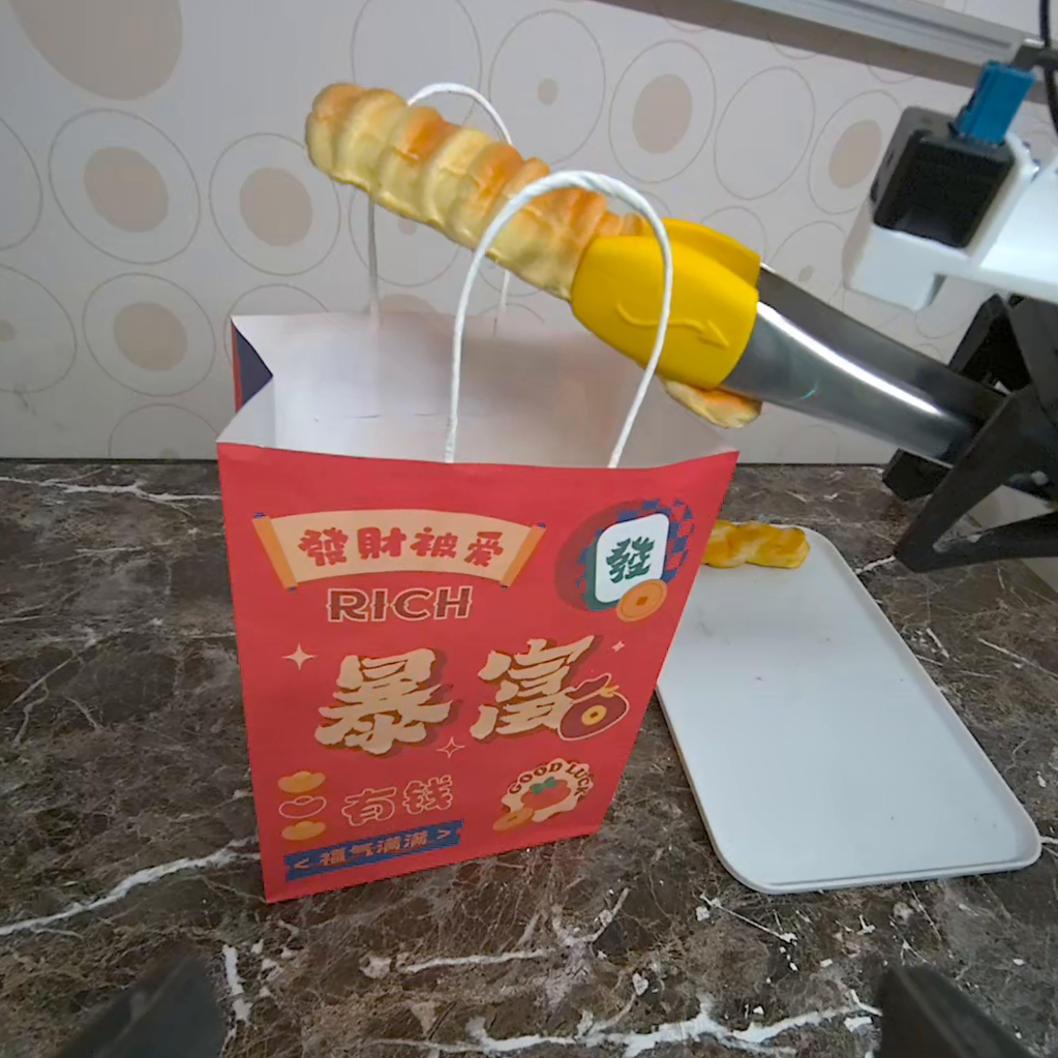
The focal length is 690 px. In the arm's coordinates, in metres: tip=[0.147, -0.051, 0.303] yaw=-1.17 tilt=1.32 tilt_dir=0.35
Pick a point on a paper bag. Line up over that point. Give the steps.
Paper bag: pixel (440, 652)
Going straight down, the gripper lands: below the image
Gap right in the image ~ -0.023 m
Gap up in the image ~ 0.188 m
Image right, in the arm's axes = (cos(yaw), sin(yaw)) = (cos(-1.17), sin(-1.17)) = (0.390, -0.921)
Image up, in the arm's axes = (-sin(yaw), cos(yaw)) = (0.921, 0.390)
Move = gap right * image right + gap up * image up = -0.023 * (0.390, -0.921) + 0.188 * (0.921, 0.390) = (0.164, 0.095) m
New position = tip + move = (0.147, -0.051) + (0.164, 0.095) = (0.311, 0.044) m
Length of the move = sqrt(0.164**2 + 0.095**2) = 0.190 m
Already lined up (within 0.02 m)? 0.190 >= 0.02, so no
